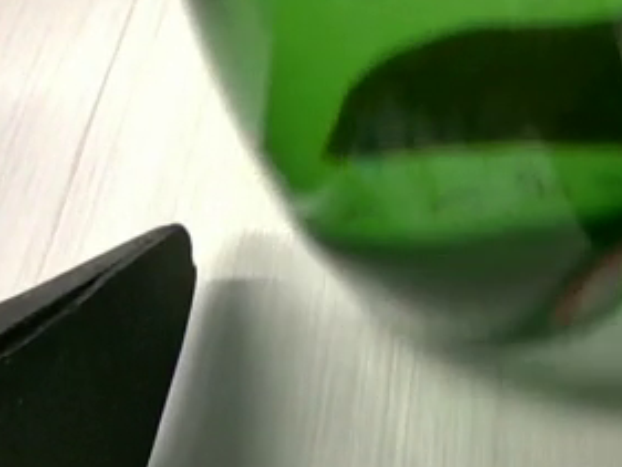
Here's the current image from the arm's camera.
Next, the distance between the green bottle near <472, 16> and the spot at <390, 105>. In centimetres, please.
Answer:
1.4 centimetres.
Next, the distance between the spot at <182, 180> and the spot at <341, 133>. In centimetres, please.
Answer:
9.0 centimetres.
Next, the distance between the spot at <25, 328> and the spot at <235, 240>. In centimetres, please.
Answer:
6.7 centimetres.
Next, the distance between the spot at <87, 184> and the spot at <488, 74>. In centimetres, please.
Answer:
11.9 centimetres.
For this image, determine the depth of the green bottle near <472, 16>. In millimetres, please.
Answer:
81 millimetres.
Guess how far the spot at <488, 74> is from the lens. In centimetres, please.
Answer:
8.5 centimetres.
